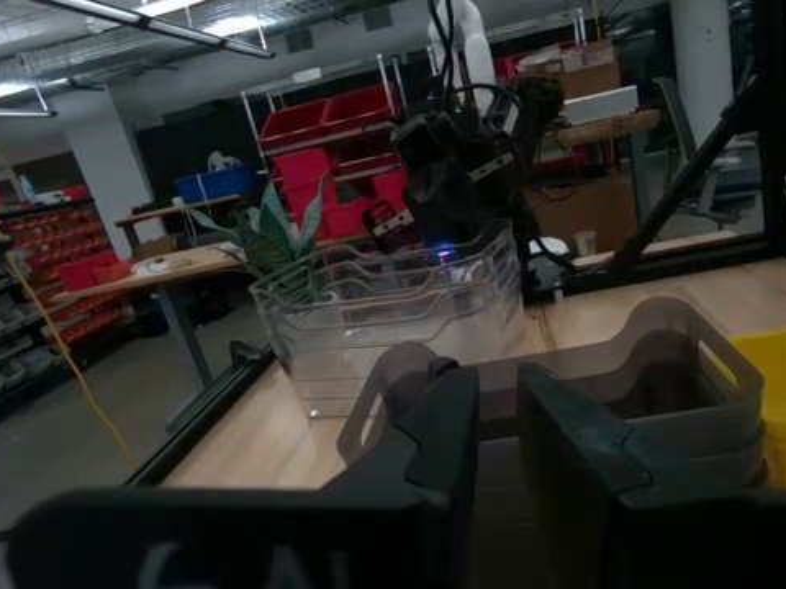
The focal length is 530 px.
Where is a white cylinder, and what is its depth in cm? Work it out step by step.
Position in the image: (703, 103)
Edges: (678, 72), (730, 69)
Apparent size = √((730 − 678)² + (72 − 69)²) = 52 px
Real size ≈ 37.1 cm
Distance = focal length × real size ÷ apparent size = 530 × 37.1 ÷ 52 = 378.1 cm
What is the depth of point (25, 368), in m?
3.57
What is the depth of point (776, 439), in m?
0.26
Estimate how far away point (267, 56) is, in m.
4.59
